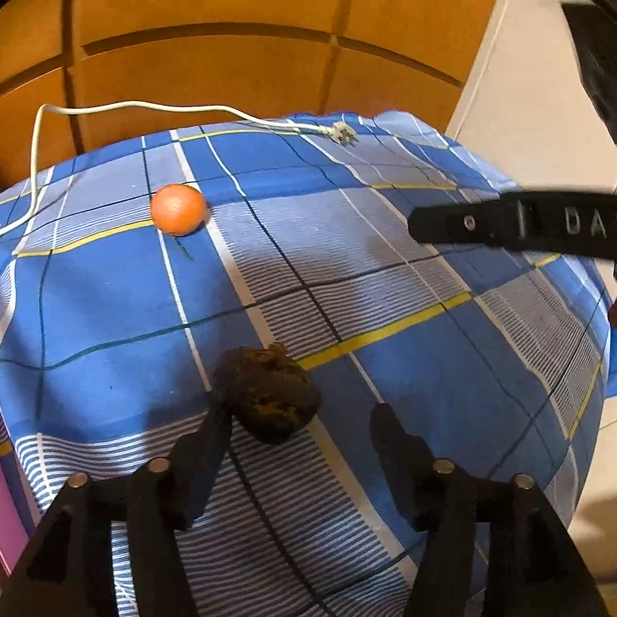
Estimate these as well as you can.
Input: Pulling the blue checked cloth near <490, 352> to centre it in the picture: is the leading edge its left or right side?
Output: left
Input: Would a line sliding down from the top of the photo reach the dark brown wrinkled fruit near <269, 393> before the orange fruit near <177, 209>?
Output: no
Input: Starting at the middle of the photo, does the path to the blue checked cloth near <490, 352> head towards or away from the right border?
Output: towards
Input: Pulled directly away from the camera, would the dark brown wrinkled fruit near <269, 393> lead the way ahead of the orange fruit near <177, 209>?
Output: no
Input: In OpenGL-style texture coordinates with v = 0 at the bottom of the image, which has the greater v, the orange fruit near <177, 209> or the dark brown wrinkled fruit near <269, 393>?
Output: the orange fruit
